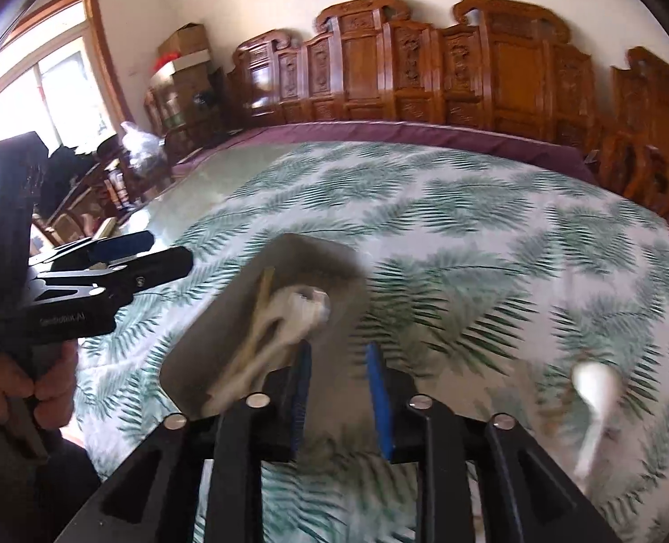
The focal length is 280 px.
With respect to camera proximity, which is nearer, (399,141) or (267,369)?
(267,369)

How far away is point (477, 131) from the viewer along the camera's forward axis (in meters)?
0.866

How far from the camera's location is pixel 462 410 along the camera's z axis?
179mm

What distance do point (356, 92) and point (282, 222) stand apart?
1079 mm

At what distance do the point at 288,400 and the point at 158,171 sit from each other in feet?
6.188

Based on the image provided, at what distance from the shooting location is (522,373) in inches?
7.24

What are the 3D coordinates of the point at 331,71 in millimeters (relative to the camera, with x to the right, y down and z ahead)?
(-20, -1017, 1122)

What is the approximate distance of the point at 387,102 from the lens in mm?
1072

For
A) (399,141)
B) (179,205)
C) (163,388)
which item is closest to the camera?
(163,388)

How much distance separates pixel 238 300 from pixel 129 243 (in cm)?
12.7

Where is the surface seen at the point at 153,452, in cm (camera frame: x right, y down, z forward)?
(-5.0, 4.9, 5.0)

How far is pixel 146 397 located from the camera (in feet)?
0.766

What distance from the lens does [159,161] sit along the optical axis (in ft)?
4.648

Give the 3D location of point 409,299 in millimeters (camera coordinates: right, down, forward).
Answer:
(75, 28, 268)

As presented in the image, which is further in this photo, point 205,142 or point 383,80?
point 205,142

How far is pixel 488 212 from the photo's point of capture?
342mm

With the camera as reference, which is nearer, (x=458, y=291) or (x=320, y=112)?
(x=458, y=291)

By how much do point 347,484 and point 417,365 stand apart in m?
0.114

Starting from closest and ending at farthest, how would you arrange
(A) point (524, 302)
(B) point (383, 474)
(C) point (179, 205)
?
(B) point (383, 474), (A) point (524, 302), (C) point (179, 205)

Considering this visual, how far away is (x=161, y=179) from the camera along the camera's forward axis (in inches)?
57.19

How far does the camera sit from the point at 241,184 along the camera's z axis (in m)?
0.574

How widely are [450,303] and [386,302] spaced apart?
66 mm

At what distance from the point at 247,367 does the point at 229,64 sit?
6.639 ft
